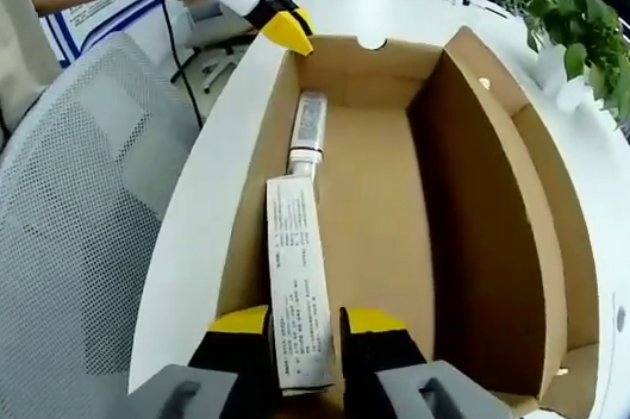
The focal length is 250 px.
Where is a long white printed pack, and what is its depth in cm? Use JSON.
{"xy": [303, 339], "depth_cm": 10.1}
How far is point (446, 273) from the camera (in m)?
0.167
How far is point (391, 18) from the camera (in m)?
0.452
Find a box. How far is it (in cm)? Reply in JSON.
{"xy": [454, 231], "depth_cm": 17.1}
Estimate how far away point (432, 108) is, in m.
0.219
